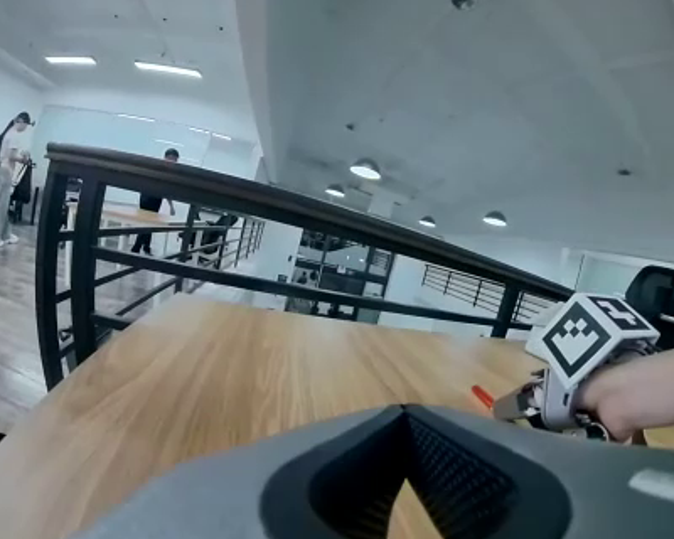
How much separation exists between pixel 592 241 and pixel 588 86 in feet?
11.62

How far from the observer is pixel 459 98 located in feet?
9.98

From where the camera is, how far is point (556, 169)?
3.48m

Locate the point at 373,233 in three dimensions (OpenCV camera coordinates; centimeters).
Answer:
(9.7, -10.0, 69.1)

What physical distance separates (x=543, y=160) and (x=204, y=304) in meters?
5.34

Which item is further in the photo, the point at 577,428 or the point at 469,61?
the point at 469,61

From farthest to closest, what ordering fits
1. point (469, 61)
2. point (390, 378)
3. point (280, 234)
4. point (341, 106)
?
1. point (280, 234)
2. point (341, 106)
3. point (469, 61)
4. point (390, 378)

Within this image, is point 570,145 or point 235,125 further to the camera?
point 235,125

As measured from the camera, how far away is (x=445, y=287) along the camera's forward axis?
7285 mm

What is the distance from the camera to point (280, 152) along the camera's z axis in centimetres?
499.8

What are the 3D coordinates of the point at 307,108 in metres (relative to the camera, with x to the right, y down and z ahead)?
(-0.648, -2.949, 4.383)

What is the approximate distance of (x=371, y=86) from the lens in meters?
3.44

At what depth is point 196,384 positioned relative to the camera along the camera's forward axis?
0.840 feet

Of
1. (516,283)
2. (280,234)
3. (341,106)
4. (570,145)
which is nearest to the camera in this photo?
(516,283)

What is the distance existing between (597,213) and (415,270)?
5.44 meters

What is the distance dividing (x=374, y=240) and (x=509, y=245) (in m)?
6.40

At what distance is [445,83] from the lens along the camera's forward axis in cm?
287.2

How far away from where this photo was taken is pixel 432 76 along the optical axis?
284.6 cm

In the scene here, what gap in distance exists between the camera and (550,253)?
450.4 centimetres

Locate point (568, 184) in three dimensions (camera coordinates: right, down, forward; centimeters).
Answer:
(448.0, -182.0, 361.6)

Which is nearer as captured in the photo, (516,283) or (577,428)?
(577,428)

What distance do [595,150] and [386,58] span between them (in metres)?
3.53

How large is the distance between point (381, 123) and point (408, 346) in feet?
15.88
